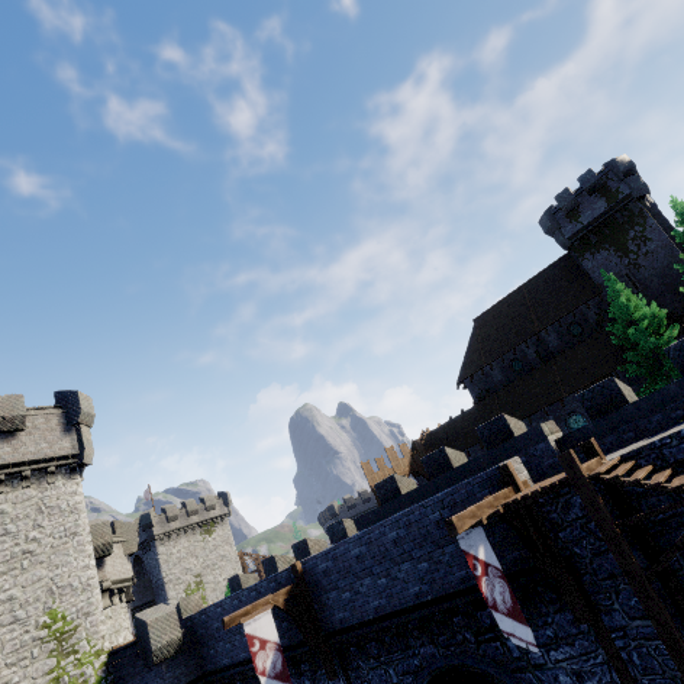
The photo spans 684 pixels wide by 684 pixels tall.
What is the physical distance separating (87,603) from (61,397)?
10339 millimetres

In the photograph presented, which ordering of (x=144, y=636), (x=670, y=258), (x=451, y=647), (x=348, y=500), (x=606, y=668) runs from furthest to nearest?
(x=348, y=500)
(x=670, y=258)
(x=144, y=636)
(x=451, y=647)
(x=606, y=668)

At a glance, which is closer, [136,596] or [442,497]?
[442,497]

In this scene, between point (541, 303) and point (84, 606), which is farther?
point (541, 303)

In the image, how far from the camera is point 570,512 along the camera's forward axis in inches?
458

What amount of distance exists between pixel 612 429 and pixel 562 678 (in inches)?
274

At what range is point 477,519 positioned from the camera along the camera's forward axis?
32.7 feet

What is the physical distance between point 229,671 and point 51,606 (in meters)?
8.32

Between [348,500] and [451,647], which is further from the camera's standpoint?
[348,500]

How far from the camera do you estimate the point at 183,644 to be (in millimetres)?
22778

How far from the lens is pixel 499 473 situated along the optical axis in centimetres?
1253

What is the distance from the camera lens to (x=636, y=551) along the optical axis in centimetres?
1056

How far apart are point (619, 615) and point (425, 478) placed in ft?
110

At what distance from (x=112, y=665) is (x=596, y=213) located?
4184cm

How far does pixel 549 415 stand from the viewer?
3533cm

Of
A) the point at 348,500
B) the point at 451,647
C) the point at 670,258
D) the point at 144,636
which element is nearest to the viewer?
the point at 451,647

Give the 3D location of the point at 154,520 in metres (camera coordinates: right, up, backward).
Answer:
(-21.76, -21.02, -57.37)

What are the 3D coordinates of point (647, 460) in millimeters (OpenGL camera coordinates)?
(7242, -2765, -10425)

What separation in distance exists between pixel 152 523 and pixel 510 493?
2161 inches

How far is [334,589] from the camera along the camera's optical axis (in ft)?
55.4

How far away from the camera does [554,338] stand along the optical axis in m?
38.2

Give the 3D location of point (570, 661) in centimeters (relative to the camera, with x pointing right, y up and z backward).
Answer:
(593, -818, -1163)

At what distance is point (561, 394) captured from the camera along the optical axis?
3477cm
